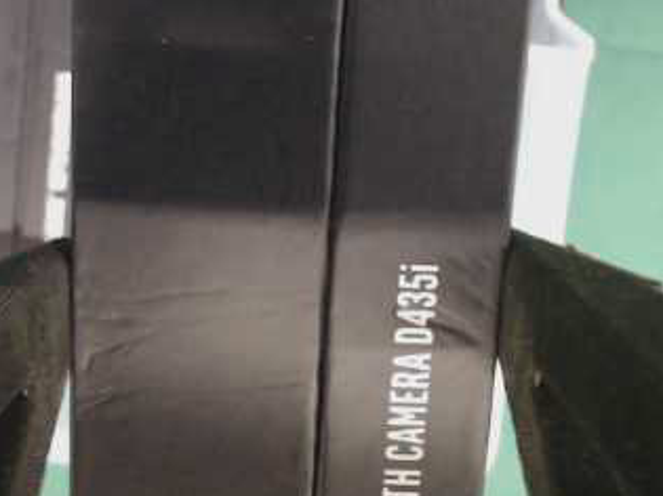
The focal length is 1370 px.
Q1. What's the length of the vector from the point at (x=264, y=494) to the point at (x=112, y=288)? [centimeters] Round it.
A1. It's about 3 cm.

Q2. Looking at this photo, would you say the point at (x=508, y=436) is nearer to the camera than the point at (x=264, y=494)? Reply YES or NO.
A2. NO

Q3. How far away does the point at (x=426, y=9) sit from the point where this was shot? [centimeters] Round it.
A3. The camera is 14 cm from the point at (x=426, y=9).

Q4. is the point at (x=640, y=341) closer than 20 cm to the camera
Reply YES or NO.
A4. YES

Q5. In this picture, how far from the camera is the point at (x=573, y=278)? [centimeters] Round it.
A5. 13 cm.

